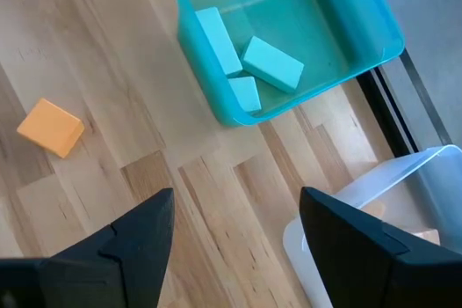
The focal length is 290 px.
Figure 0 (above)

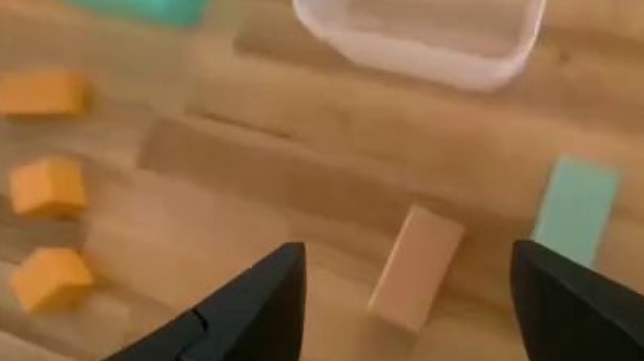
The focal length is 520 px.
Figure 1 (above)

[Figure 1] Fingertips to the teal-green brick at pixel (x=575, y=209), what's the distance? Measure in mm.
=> 183
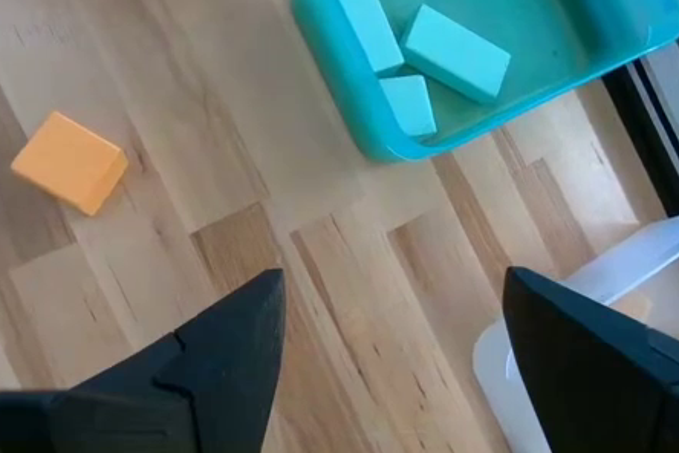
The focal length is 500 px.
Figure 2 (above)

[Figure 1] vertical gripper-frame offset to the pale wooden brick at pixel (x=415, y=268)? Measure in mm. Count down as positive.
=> 92
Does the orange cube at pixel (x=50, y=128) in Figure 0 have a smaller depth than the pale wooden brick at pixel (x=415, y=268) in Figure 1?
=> Yes.
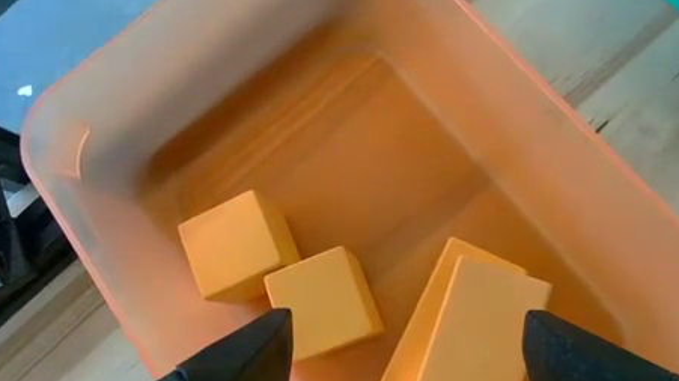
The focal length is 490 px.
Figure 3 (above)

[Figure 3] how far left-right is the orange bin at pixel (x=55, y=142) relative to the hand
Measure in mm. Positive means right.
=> -113
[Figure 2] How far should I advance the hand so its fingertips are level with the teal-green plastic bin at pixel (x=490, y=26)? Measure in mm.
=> 225
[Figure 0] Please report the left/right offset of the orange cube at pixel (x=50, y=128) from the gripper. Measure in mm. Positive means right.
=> -125
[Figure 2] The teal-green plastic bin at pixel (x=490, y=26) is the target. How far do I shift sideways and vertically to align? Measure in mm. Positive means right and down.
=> [72, -51]
